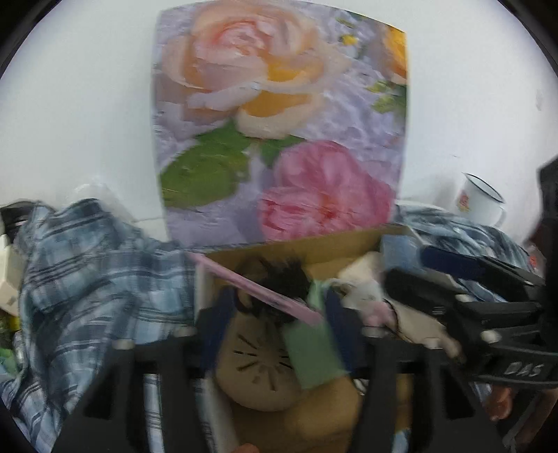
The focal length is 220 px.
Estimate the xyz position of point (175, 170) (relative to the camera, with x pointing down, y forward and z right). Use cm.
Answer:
(-6.8, 19.7, -10.8)

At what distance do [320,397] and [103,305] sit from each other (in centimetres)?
21.6

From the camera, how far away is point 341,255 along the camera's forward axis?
0.228 metres

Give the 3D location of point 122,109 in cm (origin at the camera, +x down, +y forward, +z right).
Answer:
(-15.2, 17.2, -18.8)

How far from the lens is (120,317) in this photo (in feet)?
0.476

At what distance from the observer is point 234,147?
19.8 cm

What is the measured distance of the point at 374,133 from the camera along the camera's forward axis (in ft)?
0.686

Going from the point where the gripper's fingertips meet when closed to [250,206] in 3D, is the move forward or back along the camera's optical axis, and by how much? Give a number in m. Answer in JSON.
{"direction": "forward", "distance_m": 0.100}

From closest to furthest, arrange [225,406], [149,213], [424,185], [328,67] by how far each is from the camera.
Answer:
[225,406] < [328,67] < [149,213] < [424,185]

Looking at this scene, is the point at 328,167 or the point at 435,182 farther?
the point at 435,182

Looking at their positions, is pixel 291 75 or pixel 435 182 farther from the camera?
pixel 435 182

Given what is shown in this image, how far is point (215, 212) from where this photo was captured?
0.744 feet

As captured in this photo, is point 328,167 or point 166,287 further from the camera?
point 328,167

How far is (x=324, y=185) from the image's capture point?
9.14 inches

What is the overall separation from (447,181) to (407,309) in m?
0.389

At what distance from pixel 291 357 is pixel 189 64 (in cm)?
26.7

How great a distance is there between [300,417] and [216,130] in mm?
260

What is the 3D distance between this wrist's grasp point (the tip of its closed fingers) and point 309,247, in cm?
8.6

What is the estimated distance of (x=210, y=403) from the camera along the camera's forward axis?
0.092 m

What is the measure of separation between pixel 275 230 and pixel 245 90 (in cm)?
15.8

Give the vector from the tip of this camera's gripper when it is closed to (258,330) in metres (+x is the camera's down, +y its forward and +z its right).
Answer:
(0.034, 0.013, -0.015)

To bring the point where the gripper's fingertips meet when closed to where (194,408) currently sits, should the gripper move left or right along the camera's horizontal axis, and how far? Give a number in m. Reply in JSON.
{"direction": "left", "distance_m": 0.023}

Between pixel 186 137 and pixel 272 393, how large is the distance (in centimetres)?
23.0

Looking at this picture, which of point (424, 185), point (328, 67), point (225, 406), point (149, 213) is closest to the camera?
point (225, 406)

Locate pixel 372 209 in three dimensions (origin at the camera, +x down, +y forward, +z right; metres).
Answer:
(-0.033, 0.257, 0.122)

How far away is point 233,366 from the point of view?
0.115m

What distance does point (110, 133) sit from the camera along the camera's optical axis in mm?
186
